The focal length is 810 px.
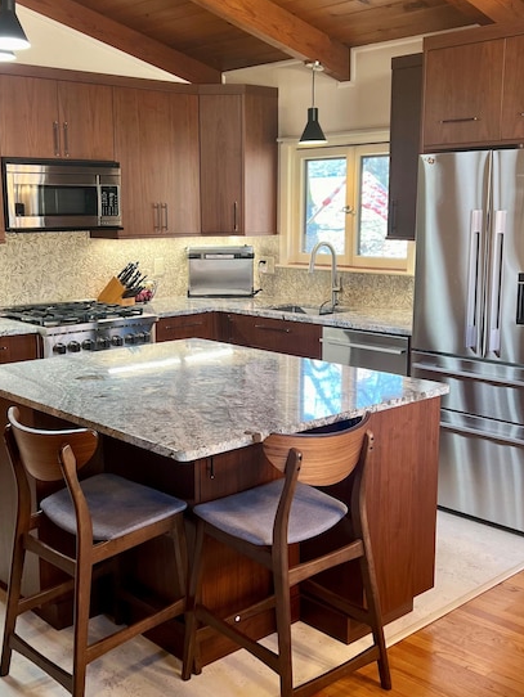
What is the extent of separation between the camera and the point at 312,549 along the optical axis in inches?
118

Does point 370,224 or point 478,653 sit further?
point 370,224

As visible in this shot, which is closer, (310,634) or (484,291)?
(310,634)

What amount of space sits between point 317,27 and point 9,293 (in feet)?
8.44

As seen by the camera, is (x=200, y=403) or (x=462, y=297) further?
(x=462, y=297)

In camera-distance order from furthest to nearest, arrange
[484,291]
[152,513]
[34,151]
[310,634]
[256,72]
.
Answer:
[256,72]
[34,151]
[484,291]
[310,634]
[152,513]

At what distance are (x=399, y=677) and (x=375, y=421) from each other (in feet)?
2.85

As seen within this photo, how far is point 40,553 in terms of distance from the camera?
2575 mm

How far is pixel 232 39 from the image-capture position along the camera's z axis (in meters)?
5.40

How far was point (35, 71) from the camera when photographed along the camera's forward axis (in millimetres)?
4750

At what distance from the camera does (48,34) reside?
507 cm

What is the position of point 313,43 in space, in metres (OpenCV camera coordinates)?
(0.32, -1.92, 5.08)

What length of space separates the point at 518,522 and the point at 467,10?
257 cm

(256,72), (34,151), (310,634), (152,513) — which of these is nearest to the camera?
(152,513)

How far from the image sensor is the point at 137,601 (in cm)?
281

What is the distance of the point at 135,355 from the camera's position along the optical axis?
351cm

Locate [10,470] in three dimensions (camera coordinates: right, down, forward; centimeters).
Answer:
(-94, 45, 298)

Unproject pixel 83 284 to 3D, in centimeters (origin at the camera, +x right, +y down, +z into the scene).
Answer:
(-123, -44, 550)

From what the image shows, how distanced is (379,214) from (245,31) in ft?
4.72

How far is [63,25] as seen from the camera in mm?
5137

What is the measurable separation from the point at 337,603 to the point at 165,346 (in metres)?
1.51

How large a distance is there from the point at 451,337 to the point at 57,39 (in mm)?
3136

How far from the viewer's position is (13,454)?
260 centimetres
